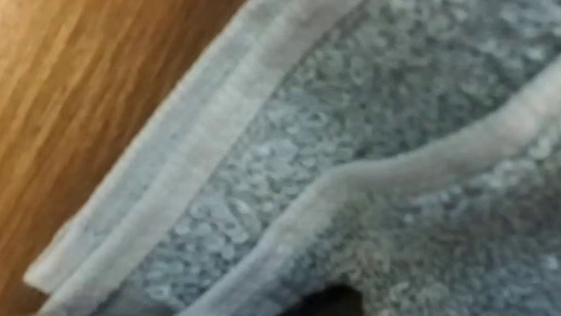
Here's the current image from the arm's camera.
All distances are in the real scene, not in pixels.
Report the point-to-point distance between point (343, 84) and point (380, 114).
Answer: 0.9 cm
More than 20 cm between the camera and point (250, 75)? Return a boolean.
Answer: False
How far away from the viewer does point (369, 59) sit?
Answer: 11.8 cm
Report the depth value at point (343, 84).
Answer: 12.1 cm
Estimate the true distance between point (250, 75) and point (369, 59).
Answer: 2.2 cm
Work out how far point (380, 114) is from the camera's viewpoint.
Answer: 12.3 cm
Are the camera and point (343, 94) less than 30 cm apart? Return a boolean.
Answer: True
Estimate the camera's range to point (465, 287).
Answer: 12.9 cm
